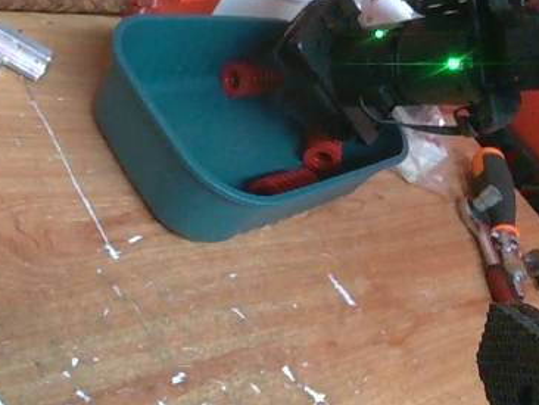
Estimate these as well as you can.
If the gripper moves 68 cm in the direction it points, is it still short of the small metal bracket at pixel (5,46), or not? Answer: no
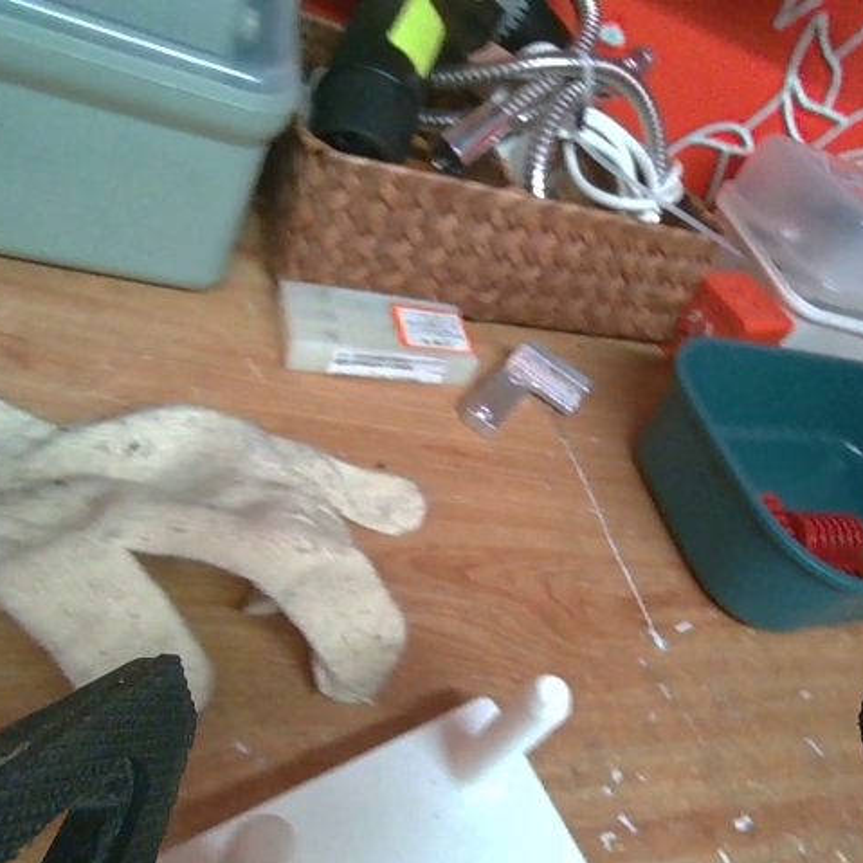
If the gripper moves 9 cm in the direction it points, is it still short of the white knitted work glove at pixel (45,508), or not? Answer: yes
